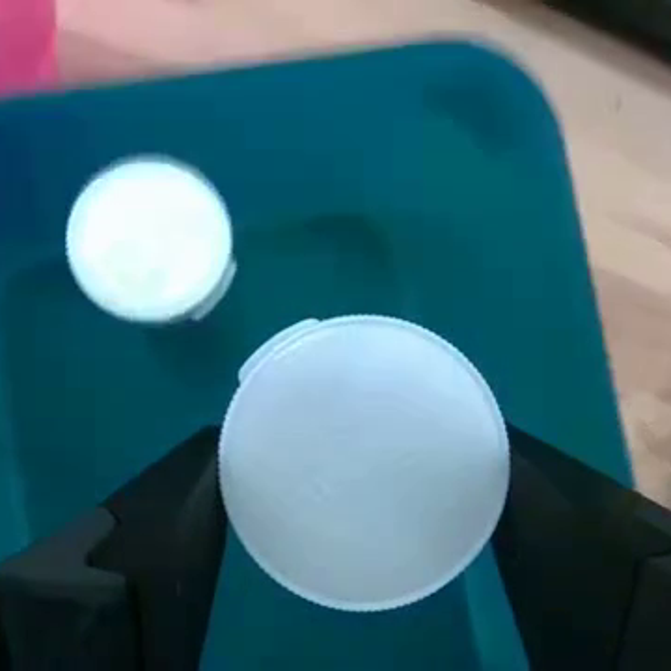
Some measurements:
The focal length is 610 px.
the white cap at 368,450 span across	4.3cm
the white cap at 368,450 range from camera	9.4cm
